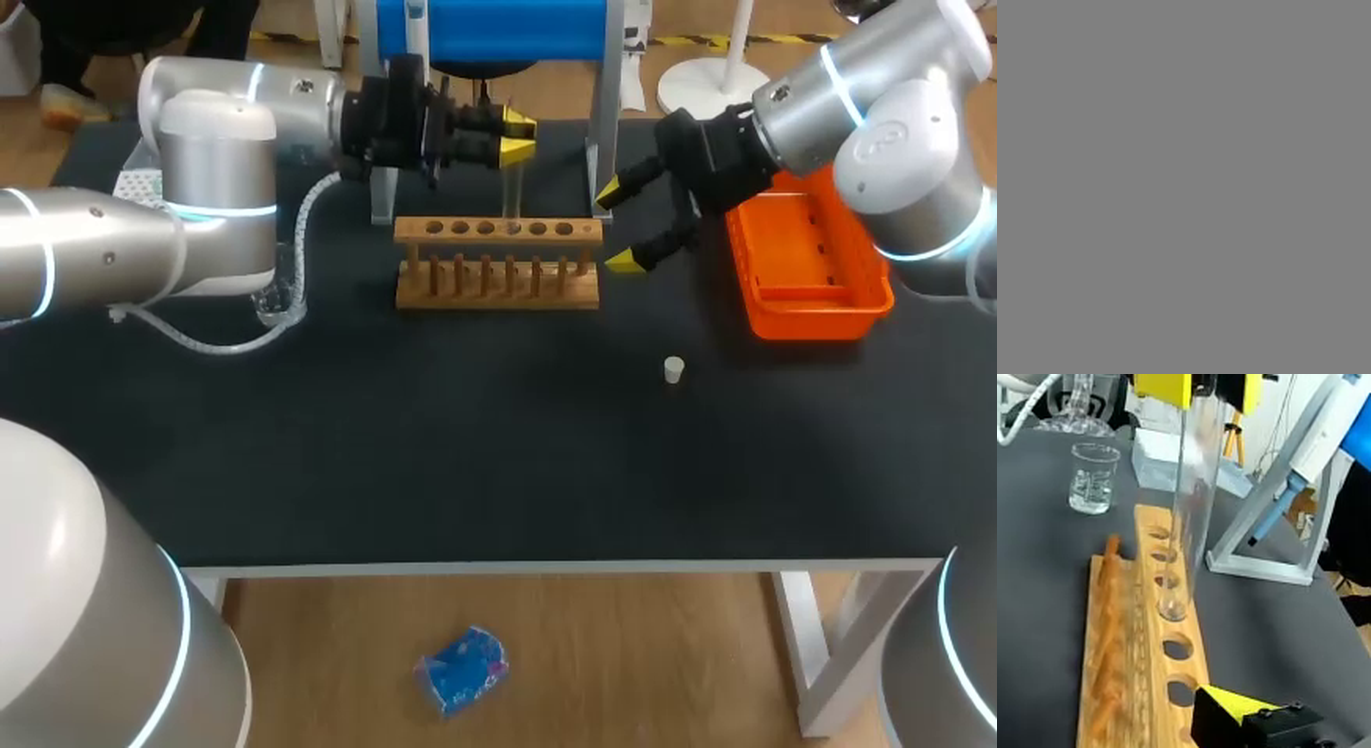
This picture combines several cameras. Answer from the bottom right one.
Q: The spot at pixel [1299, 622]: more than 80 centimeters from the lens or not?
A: no
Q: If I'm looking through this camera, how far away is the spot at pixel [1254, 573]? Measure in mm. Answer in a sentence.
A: The distance between the lens and the spot at pixel [1254, 573] is 430 millimeters.
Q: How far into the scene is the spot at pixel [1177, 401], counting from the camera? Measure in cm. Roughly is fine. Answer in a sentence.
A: The spot at pixel [1177, 401] is at a depth of 12 centimeters.
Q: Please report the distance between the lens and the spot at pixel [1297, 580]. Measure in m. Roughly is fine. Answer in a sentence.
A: The distance between the lens and the spot at pixel [1297, 580] is 0.45 meters.
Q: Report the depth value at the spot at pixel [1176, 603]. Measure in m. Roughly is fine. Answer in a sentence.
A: The spot at pixel [1176, 603] lies at roughly 0.21 meters from the camera.
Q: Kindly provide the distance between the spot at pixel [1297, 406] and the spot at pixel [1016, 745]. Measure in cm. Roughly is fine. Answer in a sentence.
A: A straight line from the spot at pixel [1297, 406] to the spot at pixel [1016, 745] would be 278 centimeters long.
